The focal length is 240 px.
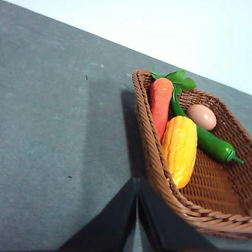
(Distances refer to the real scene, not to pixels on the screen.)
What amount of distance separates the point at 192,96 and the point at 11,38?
0.378 meters

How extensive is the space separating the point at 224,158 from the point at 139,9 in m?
0.517

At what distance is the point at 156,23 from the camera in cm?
71.4

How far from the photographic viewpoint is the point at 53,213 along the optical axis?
0.752ft

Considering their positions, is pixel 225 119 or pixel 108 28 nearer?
pixel 225 119

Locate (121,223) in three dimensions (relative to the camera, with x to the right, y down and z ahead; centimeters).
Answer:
(-0.1, 3.3, 8.0)

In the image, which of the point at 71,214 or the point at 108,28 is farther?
the point at 108,28

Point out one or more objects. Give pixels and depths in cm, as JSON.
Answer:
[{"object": "green pepper", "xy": [209, 143], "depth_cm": 37.6}, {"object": "corn", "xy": [179, 149], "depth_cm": 29.0}, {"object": "egg", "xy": [201, 116], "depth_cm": 43.1}]

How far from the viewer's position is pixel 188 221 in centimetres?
20.3

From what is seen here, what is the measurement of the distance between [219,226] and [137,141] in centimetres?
18.5

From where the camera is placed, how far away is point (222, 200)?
1.042 feet

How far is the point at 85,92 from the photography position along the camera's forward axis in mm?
429

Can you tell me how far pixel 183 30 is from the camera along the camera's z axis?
2.393 ft

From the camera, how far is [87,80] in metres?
0.467

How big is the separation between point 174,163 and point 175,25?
574 mm

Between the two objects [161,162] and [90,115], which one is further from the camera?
[90,115]

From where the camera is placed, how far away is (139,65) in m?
0.656

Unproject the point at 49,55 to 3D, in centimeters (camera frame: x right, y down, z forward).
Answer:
(-15.5, -14.3, 49.2)
